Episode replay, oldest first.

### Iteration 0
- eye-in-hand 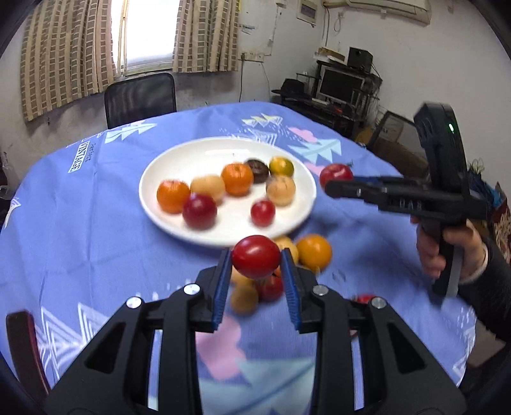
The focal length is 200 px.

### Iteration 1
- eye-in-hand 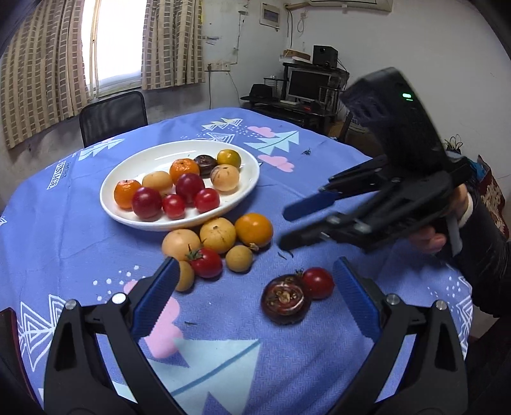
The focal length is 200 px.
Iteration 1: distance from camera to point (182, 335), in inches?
about 5.1 inches
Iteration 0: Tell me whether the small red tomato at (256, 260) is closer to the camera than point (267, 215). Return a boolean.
true
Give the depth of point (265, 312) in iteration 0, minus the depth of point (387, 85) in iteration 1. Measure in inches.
3.3 inches
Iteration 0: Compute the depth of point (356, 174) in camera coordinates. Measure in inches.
about 15.1 inches
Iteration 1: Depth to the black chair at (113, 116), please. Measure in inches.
about 32.9 inches
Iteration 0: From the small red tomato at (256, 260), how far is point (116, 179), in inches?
about 12.5 inches
